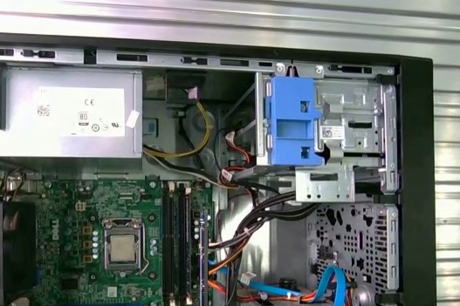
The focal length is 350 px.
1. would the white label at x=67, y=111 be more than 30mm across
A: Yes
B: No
A
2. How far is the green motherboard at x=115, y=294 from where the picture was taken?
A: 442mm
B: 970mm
A
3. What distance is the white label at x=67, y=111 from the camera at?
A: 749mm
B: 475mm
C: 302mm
C
